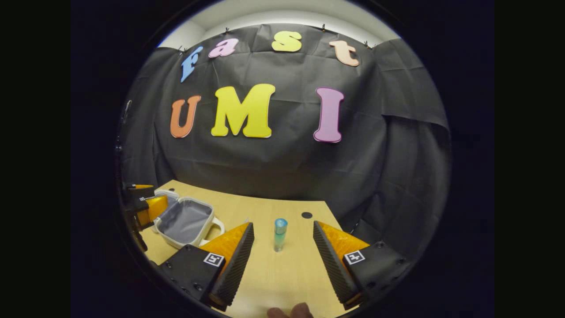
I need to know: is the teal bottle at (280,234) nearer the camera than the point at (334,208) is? Yes
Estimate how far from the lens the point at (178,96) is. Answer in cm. Approx. 64.2 centimeters
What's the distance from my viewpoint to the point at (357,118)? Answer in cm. Approx. 69.6 centimeters
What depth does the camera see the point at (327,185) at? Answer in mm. Approx. 819 millimeters
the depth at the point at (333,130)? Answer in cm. Approx. 70.4 centimeters
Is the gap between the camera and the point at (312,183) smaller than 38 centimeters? No
